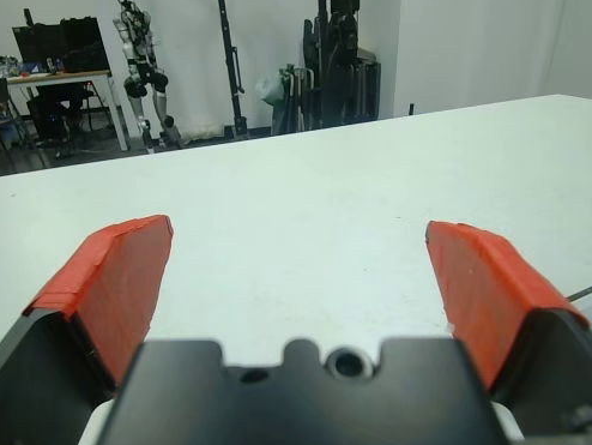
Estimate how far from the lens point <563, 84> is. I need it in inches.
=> 67.2
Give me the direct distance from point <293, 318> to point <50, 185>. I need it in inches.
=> 15.8
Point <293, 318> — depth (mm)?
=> 218
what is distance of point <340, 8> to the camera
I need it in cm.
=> 164.1
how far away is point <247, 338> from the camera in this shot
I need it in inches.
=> 8.0
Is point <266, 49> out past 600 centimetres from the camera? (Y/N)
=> N
